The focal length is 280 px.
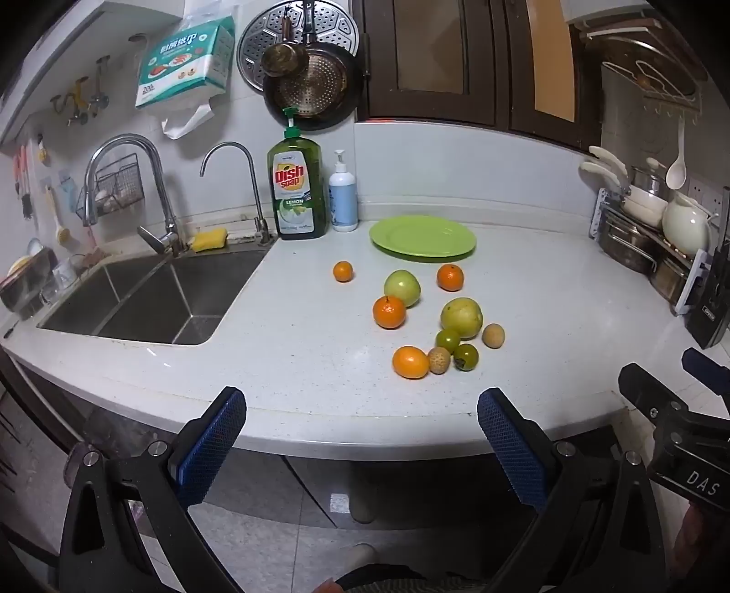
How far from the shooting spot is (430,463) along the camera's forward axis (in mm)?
273

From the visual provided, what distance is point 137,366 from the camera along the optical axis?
0.984 ft

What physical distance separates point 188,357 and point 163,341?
0.416m

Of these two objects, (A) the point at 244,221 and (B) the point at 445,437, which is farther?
(A) the point at 244,221

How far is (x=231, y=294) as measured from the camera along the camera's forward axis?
0.692 metres

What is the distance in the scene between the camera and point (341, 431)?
0.786 feet

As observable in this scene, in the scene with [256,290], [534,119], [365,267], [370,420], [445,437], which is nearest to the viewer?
[445,437]

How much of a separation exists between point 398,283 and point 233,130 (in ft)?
1.937

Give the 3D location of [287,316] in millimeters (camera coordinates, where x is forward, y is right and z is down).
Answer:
(380, -103, 10)

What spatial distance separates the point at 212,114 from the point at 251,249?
361 millimetres

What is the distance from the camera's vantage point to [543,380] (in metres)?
0.266

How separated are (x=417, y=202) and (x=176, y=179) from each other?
689 mm

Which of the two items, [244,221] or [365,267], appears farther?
[244,221]

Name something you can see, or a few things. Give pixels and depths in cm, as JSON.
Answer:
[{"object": "pump bottle", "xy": [343, 194], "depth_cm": 57.0}, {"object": "yellow-green pear", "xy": [461, 317], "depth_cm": 30.6}, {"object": "green apple", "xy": [402, 288], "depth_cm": 36.1}, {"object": "empty green plate", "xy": [422, 237], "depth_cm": 57.5}, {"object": "white counter", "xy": [297, 347], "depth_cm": 33.2}, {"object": "steel sink", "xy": [146, 297], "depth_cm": 55.4}]

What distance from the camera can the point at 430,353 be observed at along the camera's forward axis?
28.7 cm

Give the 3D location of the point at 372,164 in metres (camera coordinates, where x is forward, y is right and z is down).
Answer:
(0.612, 0.026, -0.350)

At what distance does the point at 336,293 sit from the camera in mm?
423

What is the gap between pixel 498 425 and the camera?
0.282 feet
